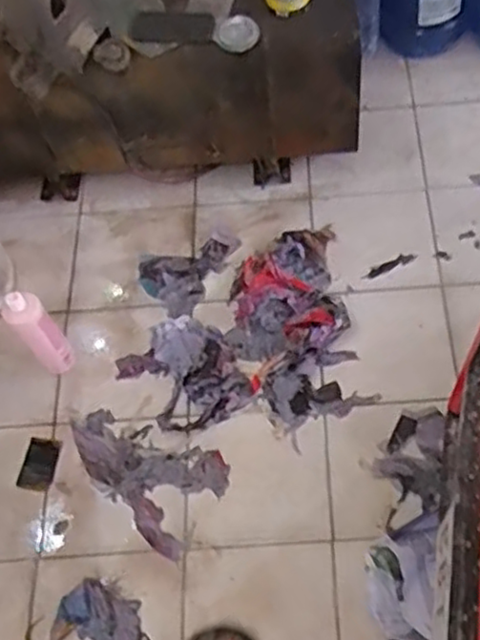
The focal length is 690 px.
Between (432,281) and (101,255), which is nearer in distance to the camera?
(432,281)

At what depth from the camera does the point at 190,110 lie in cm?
163.9

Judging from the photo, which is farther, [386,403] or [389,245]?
[389,245]

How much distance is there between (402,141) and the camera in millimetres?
1830

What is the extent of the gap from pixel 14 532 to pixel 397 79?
1510 millimetres

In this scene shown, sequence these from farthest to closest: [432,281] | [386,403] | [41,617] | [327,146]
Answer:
[327,146] → [432,281] → [386,403] → [41,617]

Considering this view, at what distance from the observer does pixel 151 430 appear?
1.48 metres

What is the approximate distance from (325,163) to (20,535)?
44.41 inches

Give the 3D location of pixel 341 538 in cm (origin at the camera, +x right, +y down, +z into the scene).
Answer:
(19.8, 43.0, 130.1)

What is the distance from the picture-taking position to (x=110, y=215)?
5.947ft

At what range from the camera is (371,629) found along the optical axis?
1.20 metres

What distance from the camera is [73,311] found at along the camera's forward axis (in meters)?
1.69

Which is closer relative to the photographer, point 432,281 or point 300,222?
point 432,281

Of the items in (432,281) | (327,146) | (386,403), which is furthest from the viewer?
(327,146)

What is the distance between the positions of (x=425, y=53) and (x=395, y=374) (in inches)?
39.29

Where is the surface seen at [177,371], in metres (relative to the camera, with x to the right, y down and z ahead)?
(-0.136, 0.116, 1.521)

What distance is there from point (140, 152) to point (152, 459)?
2.412ft

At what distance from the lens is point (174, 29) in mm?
1593

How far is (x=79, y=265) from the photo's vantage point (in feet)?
5.92

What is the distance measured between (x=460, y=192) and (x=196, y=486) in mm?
995

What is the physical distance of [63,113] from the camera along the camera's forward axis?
1640 millimetres

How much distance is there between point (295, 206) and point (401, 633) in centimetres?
105.7

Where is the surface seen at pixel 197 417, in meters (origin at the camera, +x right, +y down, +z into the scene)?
(-0.091, 0.210, 1.472)
